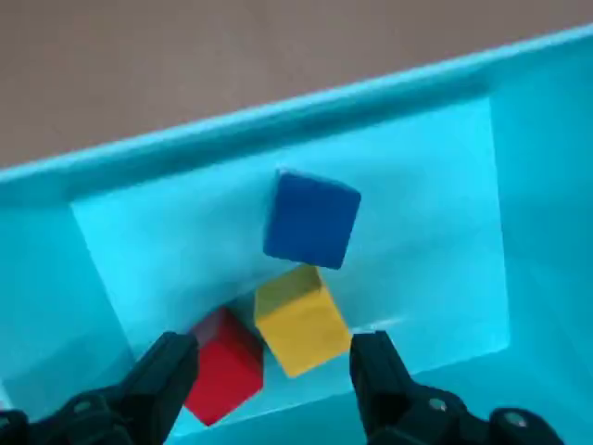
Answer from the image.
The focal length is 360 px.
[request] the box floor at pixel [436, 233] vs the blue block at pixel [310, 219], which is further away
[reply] the box floor
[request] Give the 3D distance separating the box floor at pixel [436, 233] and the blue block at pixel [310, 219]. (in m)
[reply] 0.115 meters
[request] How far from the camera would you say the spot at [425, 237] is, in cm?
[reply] 27.0 centimeters
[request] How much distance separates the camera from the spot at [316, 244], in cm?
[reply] 21.2 centimeters
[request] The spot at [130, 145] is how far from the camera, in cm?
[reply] 14.7 centimeters
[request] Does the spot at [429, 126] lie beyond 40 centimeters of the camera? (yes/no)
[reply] no
